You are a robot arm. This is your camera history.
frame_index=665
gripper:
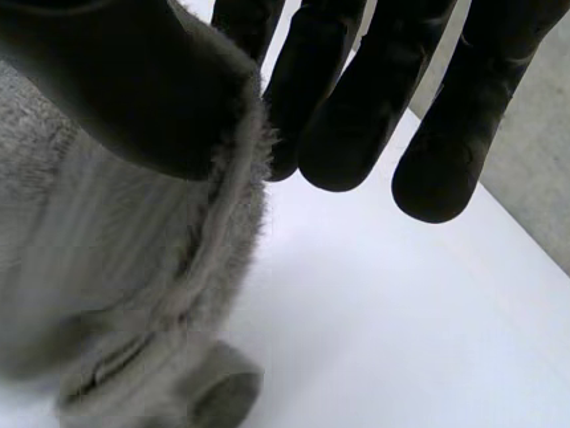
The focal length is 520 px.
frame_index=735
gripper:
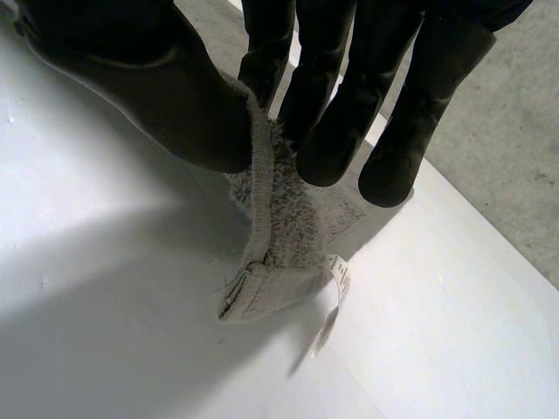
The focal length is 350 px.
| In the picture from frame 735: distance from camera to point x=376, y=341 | 20.8 cm |
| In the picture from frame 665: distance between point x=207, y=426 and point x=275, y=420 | 4.5 cm |
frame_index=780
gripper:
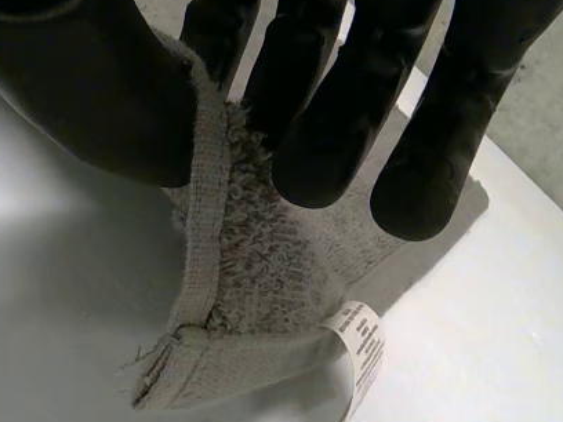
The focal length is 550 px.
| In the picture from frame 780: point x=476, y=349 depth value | 26.6 cm |
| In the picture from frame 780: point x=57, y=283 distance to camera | 14.1 cm |
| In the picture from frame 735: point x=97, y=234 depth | 14.6 cm |
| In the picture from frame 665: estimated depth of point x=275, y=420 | 31.9 cm |
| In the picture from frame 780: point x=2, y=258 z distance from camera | 13.7 cm |
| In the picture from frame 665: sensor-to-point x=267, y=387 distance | 33.1 cm |
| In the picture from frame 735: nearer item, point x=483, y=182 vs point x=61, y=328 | point x=61, y=328 |
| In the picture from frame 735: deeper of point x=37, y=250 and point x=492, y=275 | point x=492, y=275 |
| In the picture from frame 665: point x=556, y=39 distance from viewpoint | 58.8 cm |
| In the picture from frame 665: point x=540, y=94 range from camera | 61.5 cm |
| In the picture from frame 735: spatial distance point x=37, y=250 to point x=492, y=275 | 45.7 cm |
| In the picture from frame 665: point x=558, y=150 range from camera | 61.9 cm |
